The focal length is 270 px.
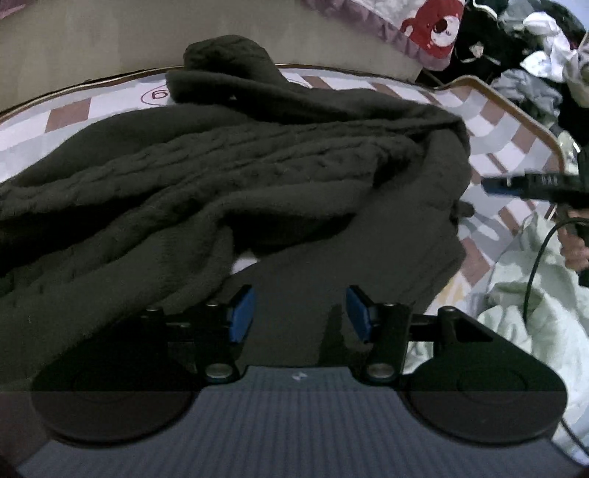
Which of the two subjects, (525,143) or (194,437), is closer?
(194,437)

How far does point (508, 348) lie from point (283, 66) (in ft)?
1.88

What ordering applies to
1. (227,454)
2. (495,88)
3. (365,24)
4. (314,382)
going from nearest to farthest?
(227,454)
(314,382)
(365,24)
(495,88)

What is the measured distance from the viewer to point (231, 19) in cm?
37.1

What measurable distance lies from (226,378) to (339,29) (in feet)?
2.02

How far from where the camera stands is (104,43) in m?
0.29

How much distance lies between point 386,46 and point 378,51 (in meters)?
0.03

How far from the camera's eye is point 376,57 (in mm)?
562

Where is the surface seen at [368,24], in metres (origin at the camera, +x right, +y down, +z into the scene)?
(0.156, -0.445, 0.462)

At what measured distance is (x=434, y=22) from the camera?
490 millimetres

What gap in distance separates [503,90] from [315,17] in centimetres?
62.4

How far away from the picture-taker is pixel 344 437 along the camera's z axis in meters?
0.04

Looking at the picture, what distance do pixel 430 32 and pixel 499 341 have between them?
761mm

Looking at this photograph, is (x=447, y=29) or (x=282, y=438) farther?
(x=447, y=29)

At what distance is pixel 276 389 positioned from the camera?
54mm

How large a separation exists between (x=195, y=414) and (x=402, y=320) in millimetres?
72

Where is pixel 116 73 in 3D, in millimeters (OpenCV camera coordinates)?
(-311, -268, 344)

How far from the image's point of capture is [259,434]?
41 millimetres

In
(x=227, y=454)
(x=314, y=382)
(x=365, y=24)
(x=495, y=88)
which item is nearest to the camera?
(x=227, y=454)

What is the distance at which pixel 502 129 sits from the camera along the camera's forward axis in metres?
0.60

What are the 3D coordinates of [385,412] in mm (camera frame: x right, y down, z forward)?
(18, 38, 46)

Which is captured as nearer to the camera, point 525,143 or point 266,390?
point 266,390

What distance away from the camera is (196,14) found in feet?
1.10
